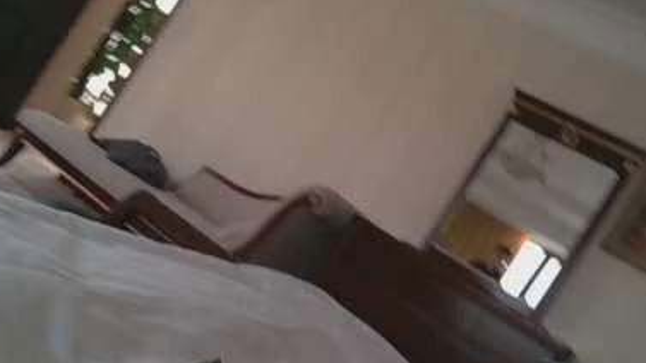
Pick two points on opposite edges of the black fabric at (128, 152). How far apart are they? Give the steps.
Actual size ≈ 40.1 cm
Opposite edges: (107, 139), (168, 177)
Apparent size = √((168 − 107)² + (177 − 139)²) = 72 px
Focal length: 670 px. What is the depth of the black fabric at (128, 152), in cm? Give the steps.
Distance from the camera = focal length × actual size ÷ apparent size = 670 × 40.1 ÷ 72 = 373.2 cm
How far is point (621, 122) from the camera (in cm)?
335.4
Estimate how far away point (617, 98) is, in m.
3.39
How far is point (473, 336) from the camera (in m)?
2.89
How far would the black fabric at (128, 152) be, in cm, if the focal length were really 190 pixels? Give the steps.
Distance from the camera = focal length × actual size ÷ apparent size = 190 × 40.1 ÷ 72 = 105.8 cm
